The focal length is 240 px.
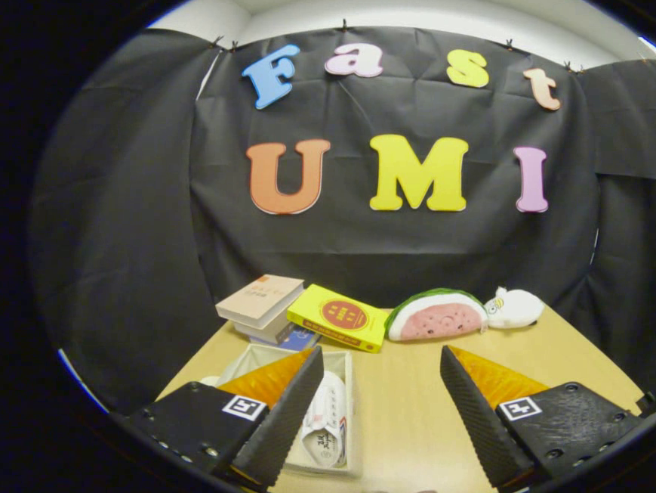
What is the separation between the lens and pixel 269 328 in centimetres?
59.2

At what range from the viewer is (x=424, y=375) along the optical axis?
0.45m

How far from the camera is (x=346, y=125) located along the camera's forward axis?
78.1 centimetres

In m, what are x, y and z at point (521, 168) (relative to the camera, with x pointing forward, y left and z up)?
(0.656, -0.706, 0.350)

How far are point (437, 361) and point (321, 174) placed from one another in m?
0.77

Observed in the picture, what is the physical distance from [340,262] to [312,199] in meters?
0.28

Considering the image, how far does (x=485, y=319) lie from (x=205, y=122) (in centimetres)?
137.2

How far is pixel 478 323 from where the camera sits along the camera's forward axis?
0.55 m

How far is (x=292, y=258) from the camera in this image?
924 millimetres

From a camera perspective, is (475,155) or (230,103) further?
(230,103)

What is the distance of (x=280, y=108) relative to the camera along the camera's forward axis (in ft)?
2.66

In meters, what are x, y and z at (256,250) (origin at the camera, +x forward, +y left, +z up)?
(0.944, 0.290, -0.019)

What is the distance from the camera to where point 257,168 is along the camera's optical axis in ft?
2.90

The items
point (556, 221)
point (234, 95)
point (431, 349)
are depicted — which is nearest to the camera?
point (431, 349)

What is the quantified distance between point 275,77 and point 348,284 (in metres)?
1.03

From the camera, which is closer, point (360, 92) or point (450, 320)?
point (450, 320)

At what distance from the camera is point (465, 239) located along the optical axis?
2.537 ft

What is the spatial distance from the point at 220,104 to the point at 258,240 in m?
0.73

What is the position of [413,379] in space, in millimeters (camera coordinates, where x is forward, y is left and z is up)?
(447, -169, -347)

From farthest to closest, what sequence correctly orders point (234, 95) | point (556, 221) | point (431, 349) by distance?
point (234, 95) > point (556, 221) > point (431, 349)

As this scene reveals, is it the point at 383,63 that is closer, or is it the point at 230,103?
the point at 383,63

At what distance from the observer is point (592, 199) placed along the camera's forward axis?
1.868 feet

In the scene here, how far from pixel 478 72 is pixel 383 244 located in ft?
3.03
